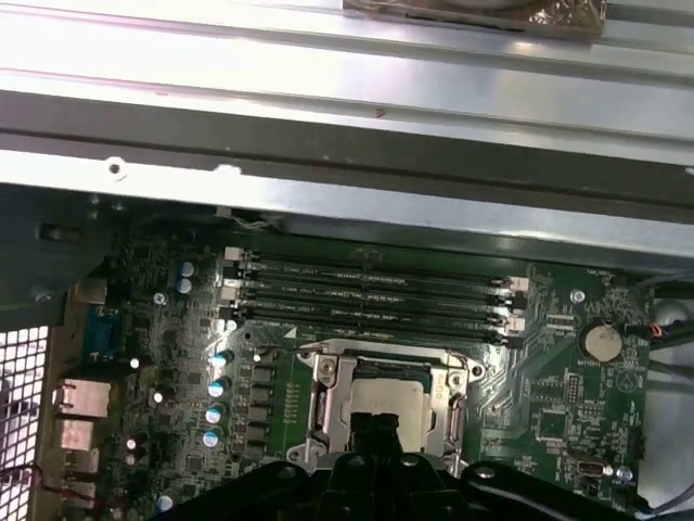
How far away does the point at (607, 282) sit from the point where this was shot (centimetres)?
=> 23.7
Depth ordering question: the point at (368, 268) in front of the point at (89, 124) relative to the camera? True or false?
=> False
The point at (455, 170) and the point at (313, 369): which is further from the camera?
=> point at (313, 369)
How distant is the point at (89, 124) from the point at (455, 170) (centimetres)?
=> 7.5
